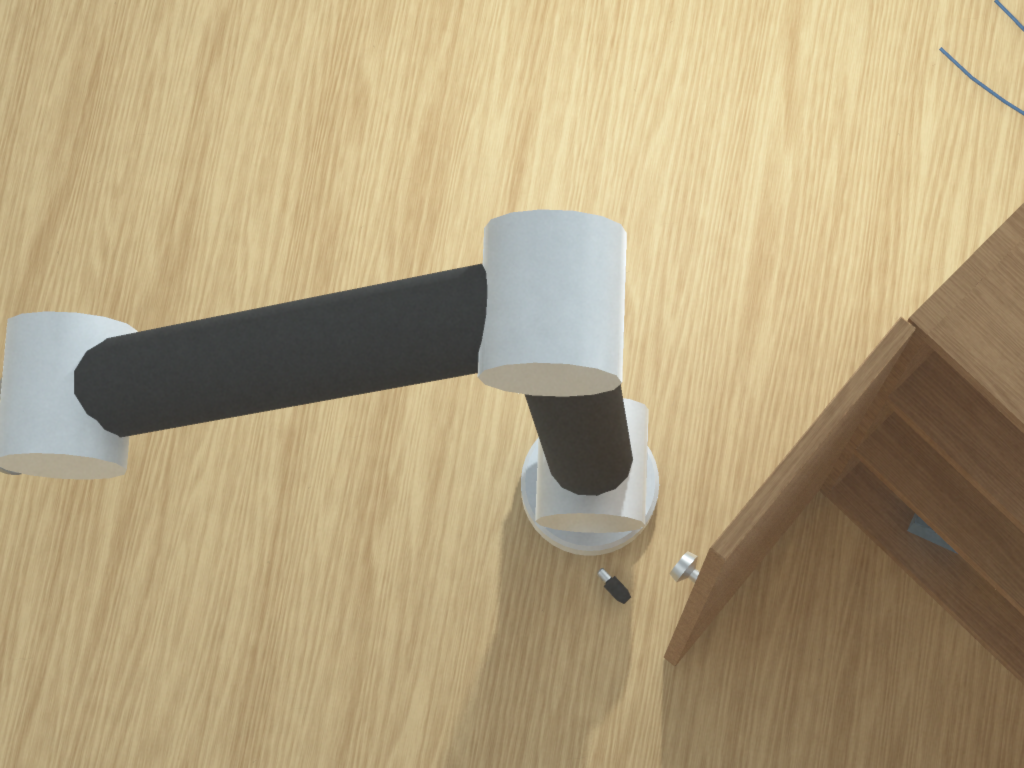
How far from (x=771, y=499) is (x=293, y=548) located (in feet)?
2.43

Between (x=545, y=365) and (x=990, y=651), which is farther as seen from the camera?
(x=990, y=651)

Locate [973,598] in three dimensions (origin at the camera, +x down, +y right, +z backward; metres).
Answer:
(0.202, 0.434, -2.341)

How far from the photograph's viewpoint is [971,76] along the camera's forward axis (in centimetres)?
247.5

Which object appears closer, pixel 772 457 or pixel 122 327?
pixel 122 327

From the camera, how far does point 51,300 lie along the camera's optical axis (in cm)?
243.3

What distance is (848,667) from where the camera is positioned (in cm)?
234.5

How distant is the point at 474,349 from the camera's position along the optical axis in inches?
68.01

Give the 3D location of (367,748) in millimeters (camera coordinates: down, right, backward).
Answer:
(341, -135, -2330)

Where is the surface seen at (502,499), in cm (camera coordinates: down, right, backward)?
(11.0, -0.9, -238.4)

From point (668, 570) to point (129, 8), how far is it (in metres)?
0.78

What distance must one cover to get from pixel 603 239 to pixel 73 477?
48.5 cm

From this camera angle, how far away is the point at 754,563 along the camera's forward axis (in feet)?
7.39

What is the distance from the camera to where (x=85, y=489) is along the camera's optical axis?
238.9 centimetres

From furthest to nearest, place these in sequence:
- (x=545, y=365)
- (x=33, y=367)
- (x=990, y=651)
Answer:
(x=990, y=651)
(x=33, y=367)
(x=545, y=365)

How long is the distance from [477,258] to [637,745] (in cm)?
49.7

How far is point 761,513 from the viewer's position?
174.9 cm

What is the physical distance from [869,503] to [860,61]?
0.45 m

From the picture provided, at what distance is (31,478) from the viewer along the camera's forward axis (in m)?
2.39

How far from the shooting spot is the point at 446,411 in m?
2.40

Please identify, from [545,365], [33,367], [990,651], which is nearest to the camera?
[545,365]

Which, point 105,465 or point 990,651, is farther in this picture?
point 990,651

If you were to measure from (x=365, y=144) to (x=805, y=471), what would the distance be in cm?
77.9
